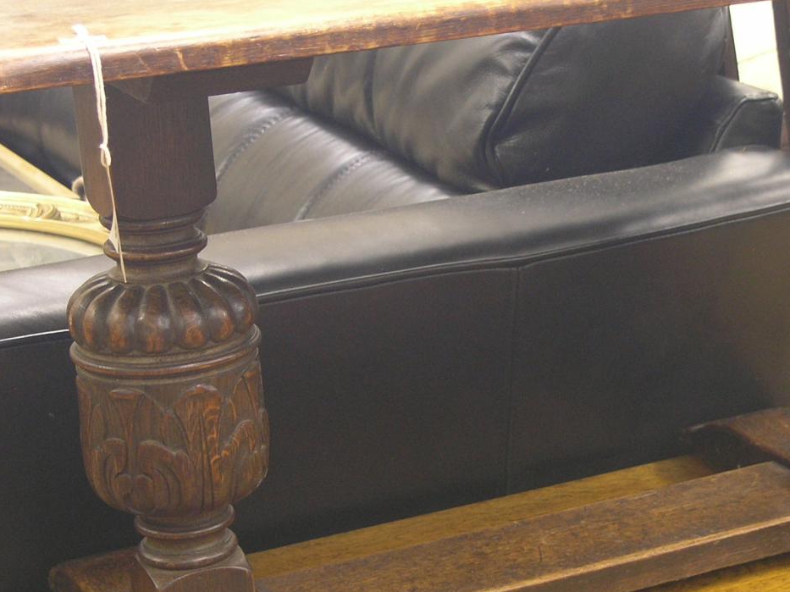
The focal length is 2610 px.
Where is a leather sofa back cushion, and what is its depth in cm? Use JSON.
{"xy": [401, 86], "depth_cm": 246.1}
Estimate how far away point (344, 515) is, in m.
2.11
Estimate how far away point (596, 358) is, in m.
2.15
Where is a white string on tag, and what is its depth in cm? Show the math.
Pixel: (104, 141)
Endpoints: (77, 24), (125, 280)
Apparent size = sqrt((125 - 77)**2 + (280 - 24)**2) = 260 px
Actual size ~ 15.8 cm
Distance = focal length * actual size / apparent size = 2610 * 15.8 / 260 = 158.6 cm
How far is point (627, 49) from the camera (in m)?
2.24
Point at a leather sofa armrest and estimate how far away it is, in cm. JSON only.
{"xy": [347, 408], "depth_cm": 205.3}
